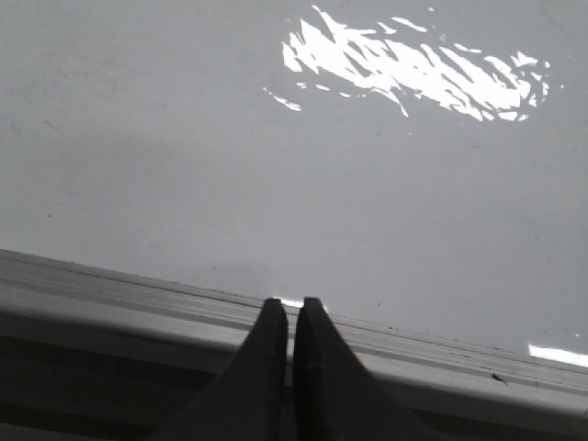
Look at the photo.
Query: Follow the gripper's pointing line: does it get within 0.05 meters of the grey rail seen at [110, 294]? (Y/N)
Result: N.
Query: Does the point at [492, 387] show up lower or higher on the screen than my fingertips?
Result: Lower.
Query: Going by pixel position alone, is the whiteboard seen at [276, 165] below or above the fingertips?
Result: Above.
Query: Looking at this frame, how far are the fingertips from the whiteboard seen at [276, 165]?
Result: Roughly 8.0 centimeters.
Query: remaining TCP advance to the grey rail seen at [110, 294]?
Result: Roughly 4.6 centimeters.
